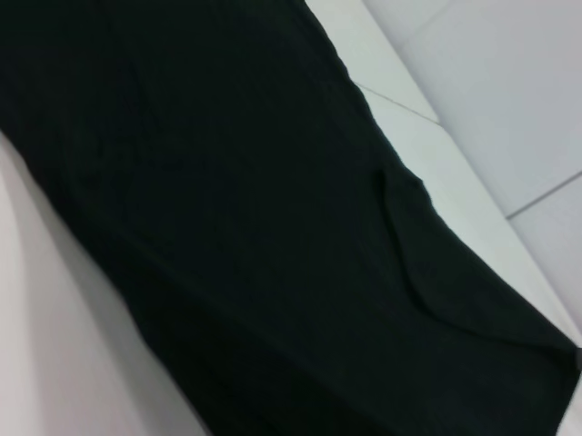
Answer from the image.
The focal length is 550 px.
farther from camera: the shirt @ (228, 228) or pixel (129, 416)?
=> the shirt @ (228, 228)
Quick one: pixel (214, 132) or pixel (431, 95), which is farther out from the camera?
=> pixel (431, 95)
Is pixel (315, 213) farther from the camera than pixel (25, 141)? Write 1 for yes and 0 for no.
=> 1
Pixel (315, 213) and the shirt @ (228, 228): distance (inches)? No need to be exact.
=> 4 in
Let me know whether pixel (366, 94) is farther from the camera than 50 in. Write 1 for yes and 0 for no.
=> 0
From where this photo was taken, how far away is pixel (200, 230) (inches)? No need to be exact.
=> 12 in
